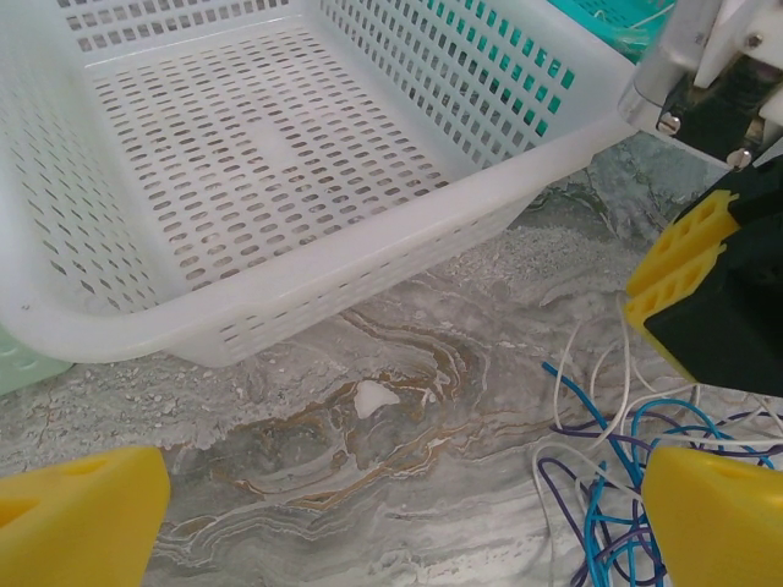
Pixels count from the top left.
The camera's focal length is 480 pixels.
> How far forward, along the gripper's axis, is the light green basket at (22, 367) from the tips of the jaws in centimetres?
Around 10.3 centimeters.
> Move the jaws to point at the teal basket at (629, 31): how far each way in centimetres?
Right by 11.2 centimeters; up by 8.8 centimeters.
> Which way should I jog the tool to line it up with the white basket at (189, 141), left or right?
Left.
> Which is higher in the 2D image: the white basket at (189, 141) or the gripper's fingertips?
The white basket at (189, 141).
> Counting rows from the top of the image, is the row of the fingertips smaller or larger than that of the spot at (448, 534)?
Smaller.
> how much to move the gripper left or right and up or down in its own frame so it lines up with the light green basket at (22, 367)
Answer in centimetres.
Left by 16.7 centimeters; down by 4.7 centimeters.
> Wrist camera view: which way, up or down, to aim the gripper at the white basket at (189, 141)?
Up.
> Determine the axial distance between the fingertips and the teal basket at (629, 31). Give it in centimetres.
Around 20.2 centimeters.
